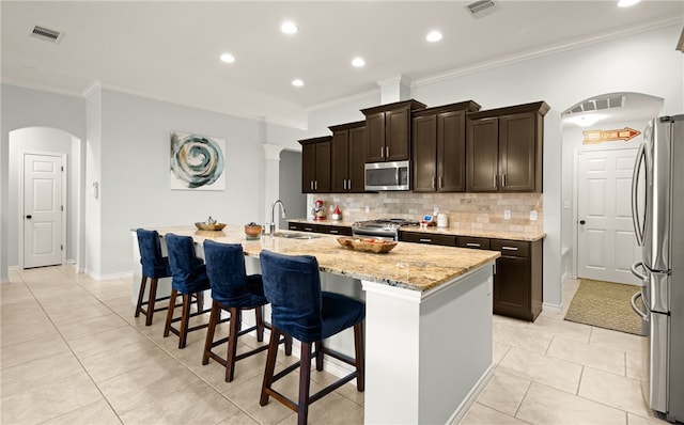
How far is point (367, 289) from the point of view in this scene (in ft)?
5.69

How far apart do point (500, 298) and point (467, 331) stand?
187 cm

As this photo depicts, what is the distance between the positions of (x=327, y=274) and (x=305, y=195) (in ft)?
25.3

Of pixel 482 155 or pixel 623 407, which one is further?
pixel 482 155

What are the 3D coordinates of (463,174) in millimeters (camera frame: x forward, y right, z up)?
(4211, 1454, 455)

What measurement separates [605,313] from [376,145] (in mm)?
3367

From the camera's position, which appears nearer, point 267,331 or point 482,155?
point 267,331

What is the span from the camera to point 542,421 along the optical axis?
2.05 metres

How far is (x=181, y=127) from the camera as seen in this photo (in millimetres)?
6262

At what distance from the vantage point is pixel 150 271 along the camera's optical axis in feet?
11.2

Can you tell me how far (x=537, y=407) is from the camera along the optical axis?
2.18 metres

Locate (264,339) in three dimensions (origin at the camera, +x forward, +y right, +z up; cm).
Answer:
(313, -69, -113)

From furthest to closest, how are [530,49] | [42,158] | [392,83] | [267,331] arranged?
[42,158] > [392,83] > [530,49] > [267,331]

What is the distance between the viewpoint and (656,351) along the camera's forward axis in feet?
6.69

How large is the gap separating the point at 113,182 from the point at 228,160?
206 cm

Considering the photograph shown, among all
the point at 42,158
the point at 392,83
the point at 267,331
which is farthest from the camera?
the point at 42,158

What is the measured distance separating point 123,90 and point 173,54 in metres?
1.87

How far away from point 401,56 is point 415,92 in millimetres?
966

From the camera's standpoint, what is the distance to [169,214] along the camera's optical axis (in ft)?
20.0

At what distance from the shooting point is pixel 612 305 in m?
4.22

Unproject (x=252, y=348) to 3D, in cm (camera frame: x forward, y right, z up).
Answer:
(296, -75, -115)

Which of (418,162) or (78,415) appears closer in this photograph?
(78,415)

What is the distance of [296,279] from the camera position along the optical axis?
183 centimetres
